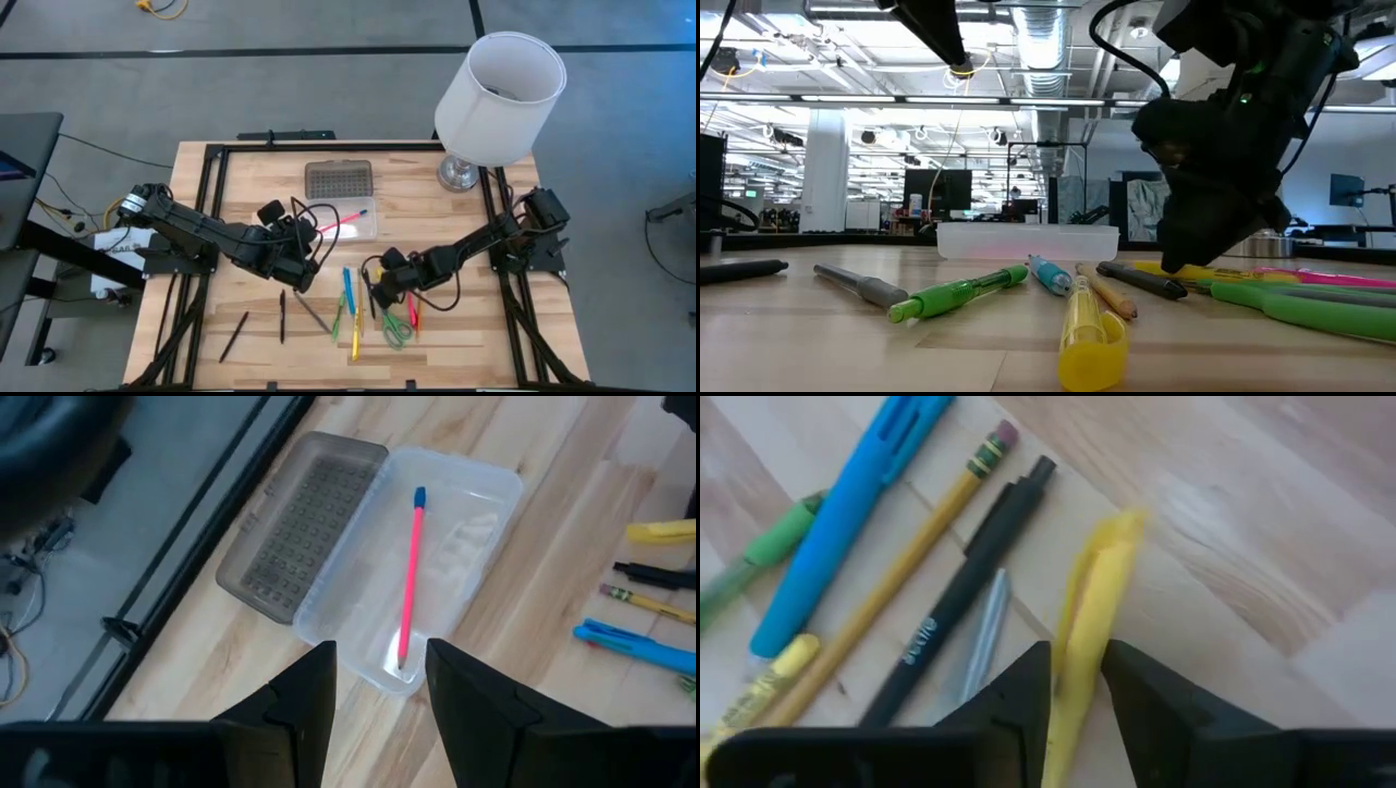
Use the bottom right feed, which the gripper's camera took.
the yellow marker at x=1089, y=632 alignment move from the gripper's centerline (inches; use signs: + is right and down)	(0.1, -0.3)
